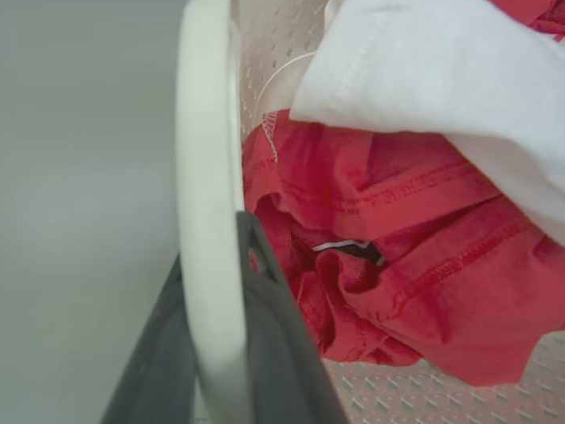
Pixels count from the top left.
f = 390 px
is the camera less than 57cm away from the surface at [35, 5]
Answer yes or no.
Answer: yes
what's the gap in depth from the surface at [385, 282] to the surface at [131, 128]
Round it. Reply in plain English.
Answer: The surface at [131, 128] is more remote from the camera than the surface at [385, 282] by 9cm.
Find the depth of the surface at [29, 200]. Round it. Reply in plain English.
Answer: The surface at [29, 200] lies at roughly 25cm from the camera.
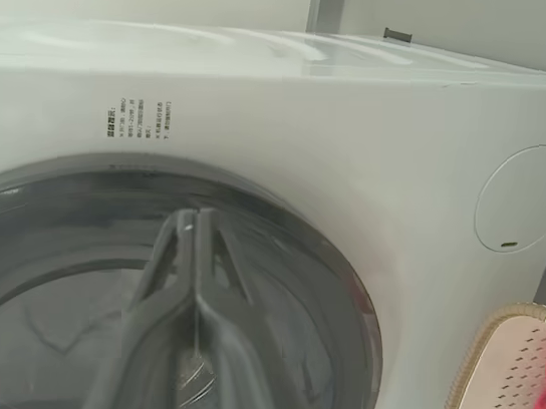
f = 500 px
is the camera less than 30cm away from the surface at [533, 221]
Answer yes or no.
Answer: no
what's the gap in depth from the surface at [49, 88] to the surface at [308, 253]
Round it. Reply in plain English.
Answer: The surface at [308, 253] is more remote from the camera than the surface at [49, 88] by 9cm.
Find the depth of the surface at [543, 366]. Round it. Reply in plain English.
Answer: The surface at [543, 366] lies at roughly 47cm from the camera.
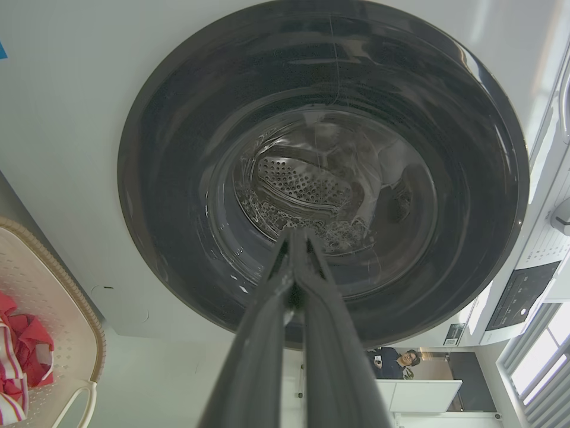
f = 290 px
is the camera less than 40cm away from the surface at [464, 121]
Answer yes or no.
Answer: yes
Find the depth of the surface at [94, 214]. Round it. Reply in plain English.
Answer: The surface at [94, 214] lies at roughly 43cm from the camera.
